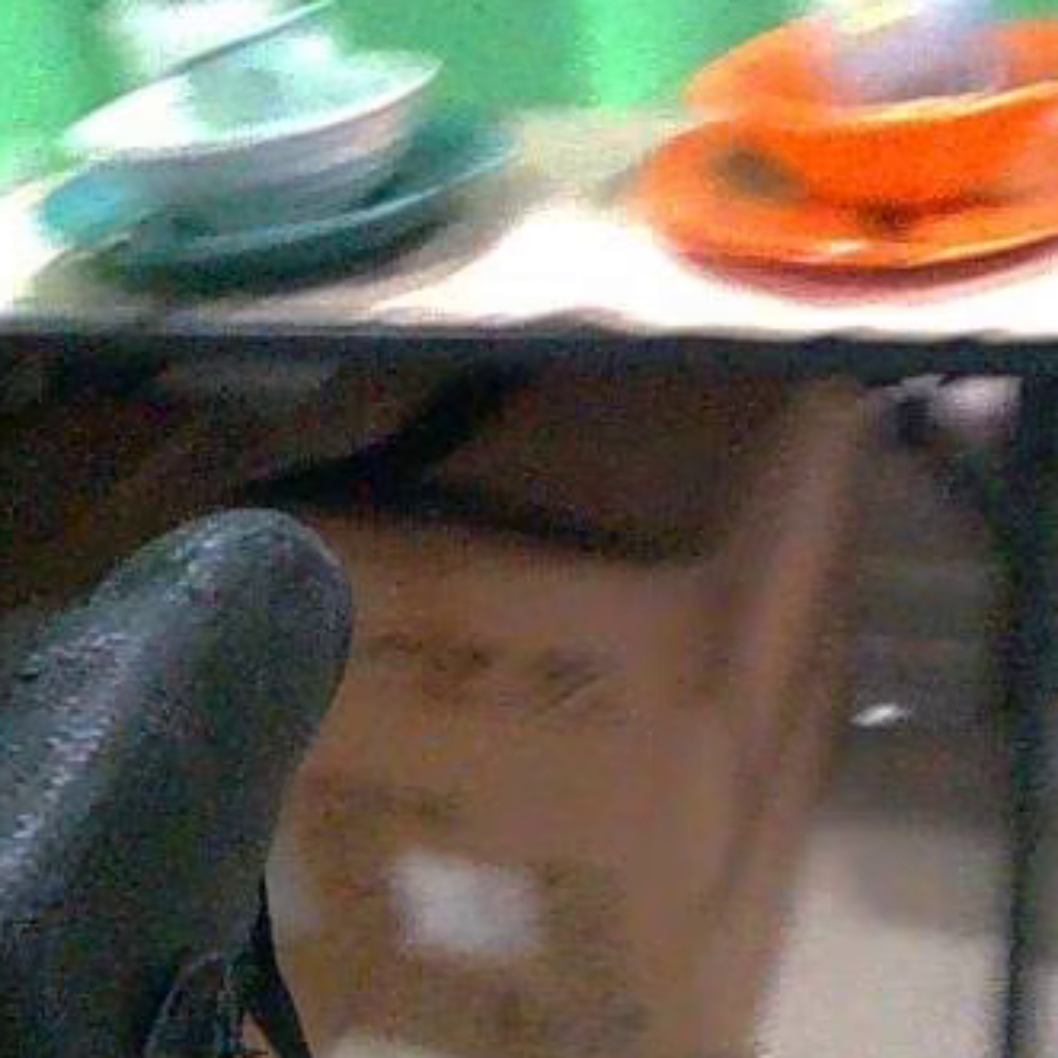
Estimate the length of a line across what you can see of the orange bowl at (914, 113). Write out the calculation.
Physical span ≈ 13.5 cm
Edges: (721, 116), (1056, 112)
Apparent span = √((1056 − 721)² + (116 − 112)²) = 335 px
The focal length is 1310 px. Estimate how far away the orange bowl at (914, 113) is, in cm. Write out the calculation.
Depth = focal length × physical span / apparent span = 1310 × 13.5 / 335 = 52.8 cm
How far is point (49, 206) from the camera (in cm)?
57.0
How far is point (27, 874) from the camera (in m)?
0.060
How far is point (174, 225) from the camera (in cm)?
55.5
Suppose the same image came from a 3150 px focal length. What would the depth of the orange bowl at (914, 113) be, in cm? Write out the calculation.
Depth = focal length × physical span / apparent span = 3150 × 13.5 / 335 = 126.9 cm
